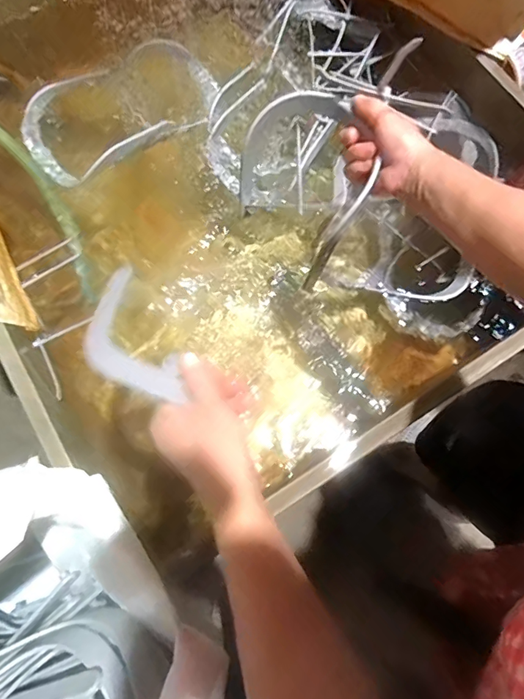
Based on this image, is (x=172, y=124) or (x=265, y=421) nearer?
(x=265, y=421)

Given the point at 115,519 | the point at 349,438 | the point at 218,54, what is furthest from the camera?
the point at 218,54

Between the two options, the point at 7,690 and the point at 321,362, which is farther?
the point at 321,362

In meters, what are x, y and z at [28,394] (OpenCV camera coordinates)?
(-0.271, 0.052, 0.513)

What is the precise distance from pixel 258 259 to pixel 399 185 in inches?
9.57

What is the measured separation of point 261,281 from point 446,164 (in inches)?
11.27

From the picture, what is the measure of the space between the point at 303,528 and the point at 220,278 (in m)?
0.416

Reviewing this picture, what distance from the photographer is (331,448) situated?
57.2 cm

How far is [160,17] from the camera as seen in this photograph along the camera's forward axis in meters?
0.779

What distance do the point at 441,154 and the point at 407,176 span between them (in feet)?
0.116

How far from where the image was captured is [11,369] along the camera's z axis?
50.9 cm

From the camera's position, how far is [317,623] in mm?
298

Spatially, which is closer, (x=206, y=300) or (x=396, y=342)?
(x=206, y=300)

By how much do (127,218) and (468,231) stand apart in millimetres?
627

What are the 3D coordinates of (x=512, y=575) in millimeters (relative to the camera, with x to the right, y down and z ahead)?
(232, 209, 410)

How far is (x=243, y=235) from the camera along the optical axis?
66.4 centimetres

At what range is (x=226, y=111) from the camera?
0.714 meters

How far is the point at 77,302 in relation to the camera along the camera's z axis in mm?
709

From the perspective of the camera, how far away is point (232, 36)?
779mm

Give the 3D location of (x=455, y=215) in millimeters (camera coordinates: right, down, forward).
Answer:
(174, -121, 398)

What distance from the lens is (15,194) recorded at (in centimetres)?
77.3

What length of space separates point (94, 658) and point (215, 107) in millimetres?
747

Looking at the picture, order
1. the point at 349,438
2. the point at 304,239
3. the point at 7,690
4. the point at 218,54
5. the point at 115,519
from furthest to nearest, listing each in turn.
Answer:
the point at 218,54
the point at 304,239
the point at 349,438
the point at 7,690
the point at 115,519
